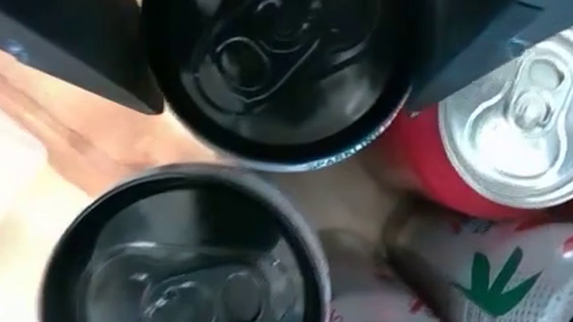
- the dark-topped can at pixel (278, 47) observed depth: 8.8 centimeters
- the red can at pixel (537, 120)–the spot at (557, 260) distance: 4.3 centimeters
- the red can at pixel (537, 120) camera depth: 12.2 centimeters
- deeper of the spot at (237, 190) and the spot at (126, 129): the spot at (126, 129)
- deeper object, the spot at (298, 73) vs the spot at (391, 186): the spot at (391, 186)
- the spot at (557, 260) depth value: 9.9 centimeters
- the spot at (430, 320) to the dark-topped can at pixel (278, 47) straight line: 9.4 centimeters
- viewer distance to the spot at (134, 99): 10.3 centimeters
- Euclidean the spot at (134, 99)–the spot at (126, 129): 14.9 centimeters
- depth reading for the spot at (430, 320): 12.8 centimeters
